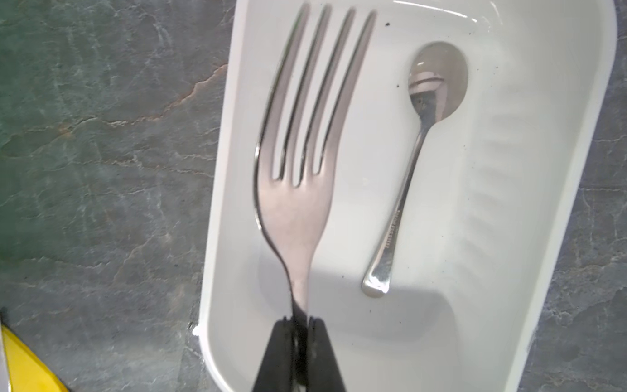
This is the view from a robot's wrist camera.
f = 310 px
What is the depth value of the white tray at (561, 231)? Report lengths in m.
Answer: 0.147 metres
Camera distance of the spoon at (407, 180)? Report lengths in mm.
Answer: 207 millimetres
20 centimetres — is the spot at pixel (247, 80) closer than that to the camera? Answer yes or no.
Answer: yes
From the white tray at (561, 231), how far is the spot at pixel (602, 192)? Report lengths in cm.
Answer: 9.9 centimetres
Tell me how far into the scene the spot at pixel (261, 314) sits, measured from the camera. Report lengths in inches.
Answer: 8.8 inches
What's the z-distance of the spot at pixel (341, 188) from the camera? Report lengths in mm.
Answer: 212 millimetres
